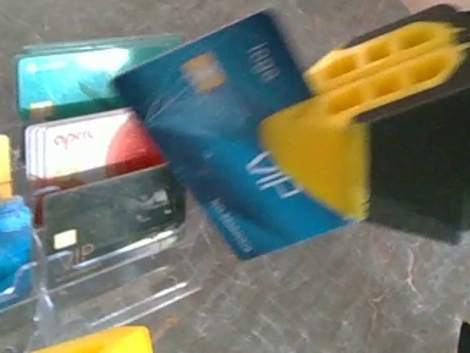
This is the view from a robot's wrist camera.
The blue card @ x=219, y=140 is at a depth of 176 millimetres.
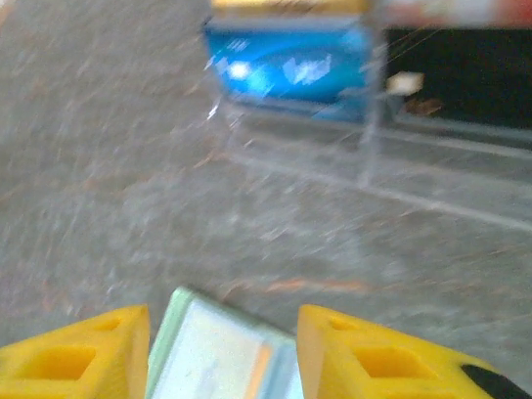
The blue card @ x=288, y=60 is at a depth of 199 millimetres.
